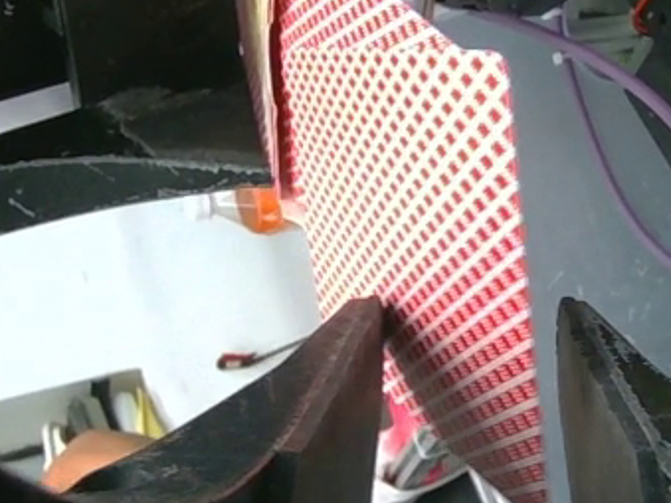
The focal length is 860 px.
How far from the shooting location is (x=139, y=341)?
2636 mm

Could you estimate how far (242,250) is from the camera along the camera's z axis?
2840 millimetres

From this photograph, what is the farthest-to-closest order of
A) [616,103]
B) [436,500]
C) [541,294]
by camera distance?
[436,500] → [541,294] → [616,103]

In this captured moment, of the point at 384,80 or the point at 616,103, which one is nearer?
the point at 384,80

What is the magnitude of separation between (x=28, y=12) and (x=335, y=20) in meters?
0.105

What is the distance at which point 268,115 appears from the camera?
196mm

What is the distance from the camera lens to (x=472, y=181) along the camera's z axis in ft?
0.353

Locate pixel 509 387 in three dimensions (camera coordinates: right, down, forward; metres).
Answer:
(0.024, 0.019, 0.118)

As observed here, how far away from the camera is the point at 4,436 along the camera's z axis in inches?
101.93

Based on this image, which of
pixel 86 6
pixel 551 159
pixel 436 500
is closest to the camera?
pixel 86 6

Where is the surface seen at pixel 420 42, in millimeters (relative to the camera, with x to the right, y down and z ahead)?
(12, -28, 114)

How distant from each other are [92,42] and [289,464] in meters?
0.166

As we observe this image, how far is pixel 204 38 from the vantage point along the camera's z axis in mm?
238

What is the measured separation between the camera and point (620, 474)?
87 millimetres

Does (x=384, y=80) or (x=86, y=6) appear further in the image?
(x=86, y=6)

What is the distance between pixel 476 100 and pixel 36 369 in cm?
259.5

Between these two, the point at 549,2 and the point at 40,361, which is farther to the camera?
the point at 40,361

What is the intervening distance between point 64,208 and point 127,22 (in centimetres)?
4.9

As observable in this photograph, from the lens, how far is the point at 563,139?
574mm

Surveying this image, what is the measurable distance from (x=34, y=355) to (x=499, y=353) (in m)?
2.593

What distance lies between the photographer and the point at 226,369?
265.1 cm

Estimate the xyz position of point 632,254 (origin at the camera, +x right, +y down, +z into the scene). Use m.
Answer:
(0.189, 0.002, 0.526)

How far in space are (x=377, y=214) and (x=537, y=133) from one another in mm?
488
